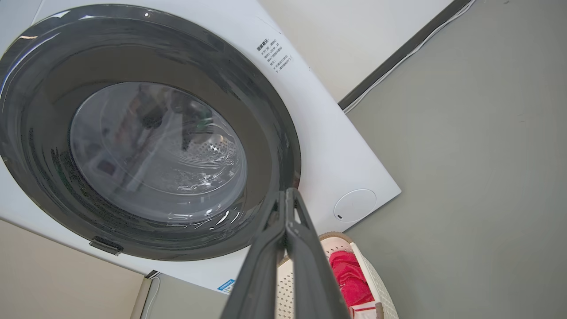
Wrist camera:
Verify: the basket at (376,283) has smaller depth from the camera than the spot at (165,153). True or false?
true
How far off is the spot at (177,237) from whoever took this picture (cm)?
47.5
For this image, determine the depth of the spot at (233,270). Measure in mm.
588
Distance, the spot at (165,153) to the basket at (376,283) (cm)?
43.3
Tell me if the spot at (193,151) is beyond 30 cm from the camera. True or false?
true
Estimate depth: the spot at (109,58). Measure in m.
0.259
